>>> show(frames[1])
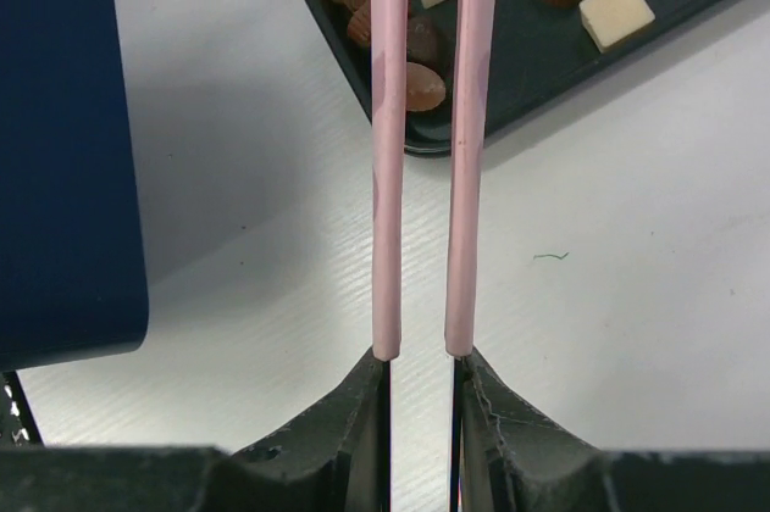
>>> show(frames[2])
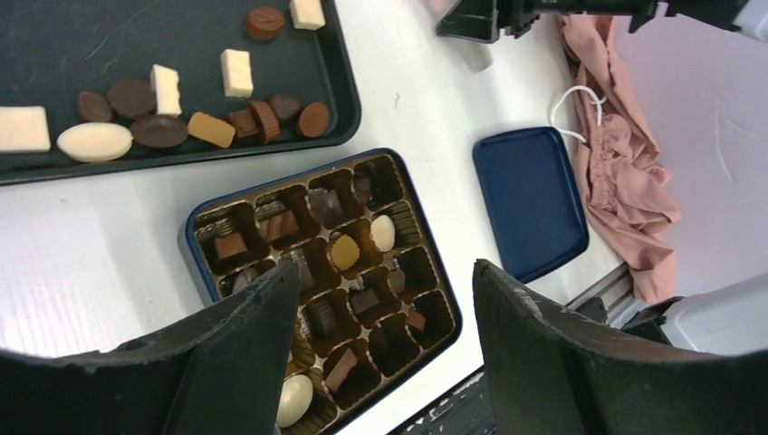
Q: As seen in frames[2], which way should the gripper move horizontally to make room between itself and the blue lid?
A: left
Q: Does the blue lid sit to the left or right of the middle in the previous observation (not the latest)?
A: left
